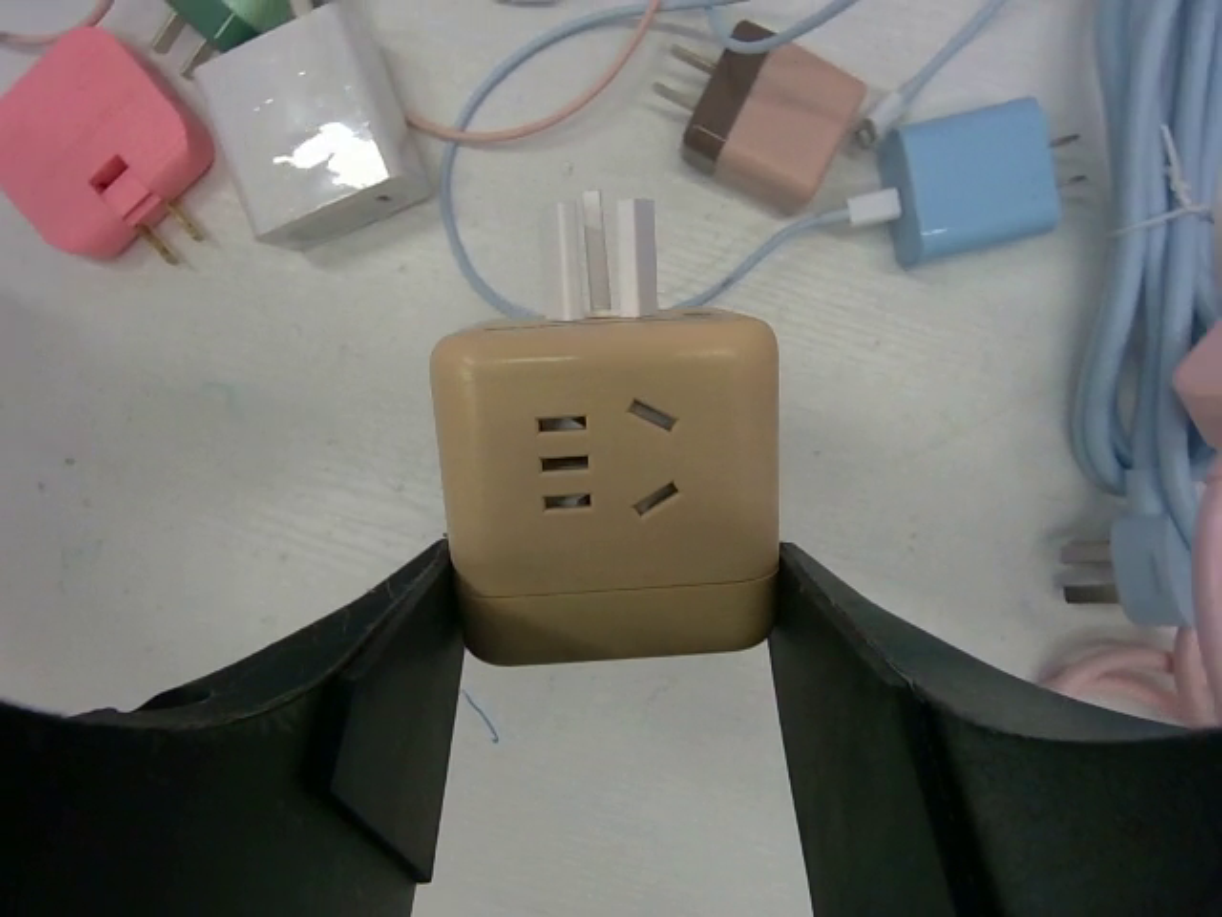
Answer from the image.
If the image is given a quarter turn clockwise, would the light blue plug @ (974, 176) end up below or above the tan socket cube @ (608, 444)?
below
Viewing this photo the right way up, on which side of the light blue plug @ (974, 176) does the pink plug @ (100, 148) appear: right or left?
left
If the photo were rotated 180 degrees, would the tan socket cube @ (608, 444) be to the left or right of the pink plug @ (100, 148)?
left
If the camera's far clipping plane were pulled steadily inward, which of the tan socket cube @ (608, 444) or the brown plug @ (774, 113) would get clipped first?
the brown plug
